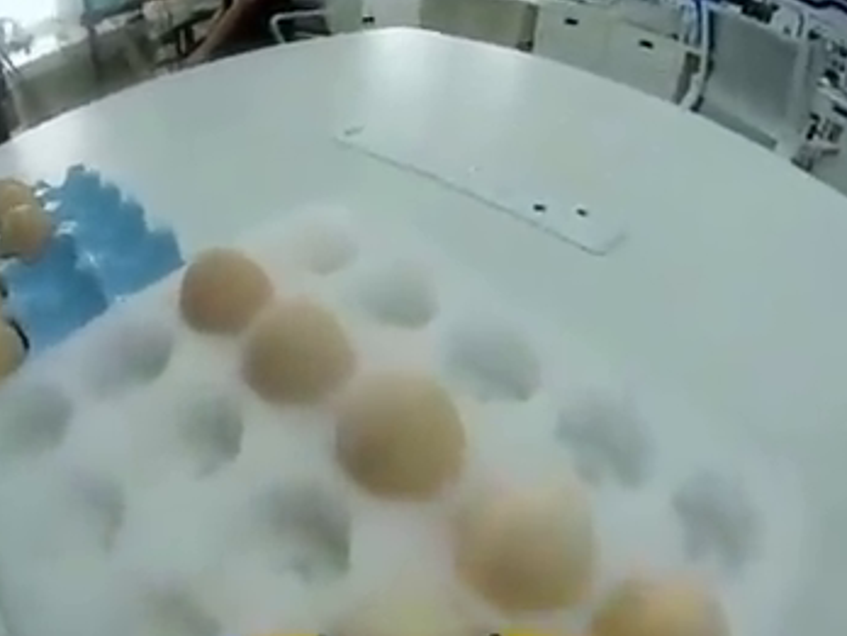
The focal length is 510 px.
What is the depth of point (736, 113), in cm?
131.5
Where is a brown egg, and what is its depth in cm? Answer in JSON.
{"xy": [225, 283], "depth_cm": 20.0}
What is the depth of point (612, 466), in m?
0.169
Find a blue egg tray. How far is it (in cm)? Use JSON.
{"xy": [101, 257], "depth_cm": 23.3}
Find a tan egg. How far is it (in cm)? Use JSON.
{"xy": [397, 422], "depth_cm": 15.9}
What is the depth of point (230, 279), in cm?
20.0
